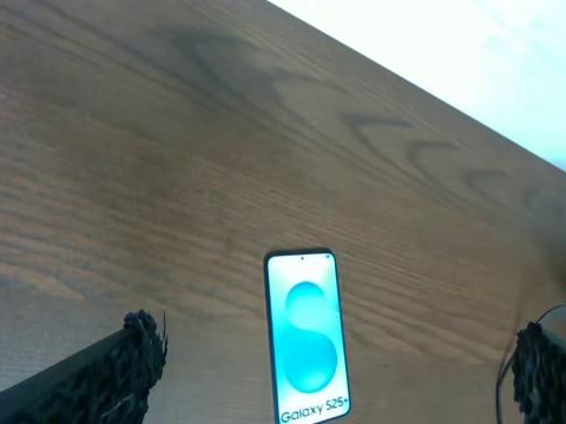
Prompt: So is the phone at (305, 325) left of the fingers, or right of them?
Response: left

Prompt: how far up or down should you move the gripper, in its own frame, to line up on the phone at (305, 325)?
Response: down 0.185 m

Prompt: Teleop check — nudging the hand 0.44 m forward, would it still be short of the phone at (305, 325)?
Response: no

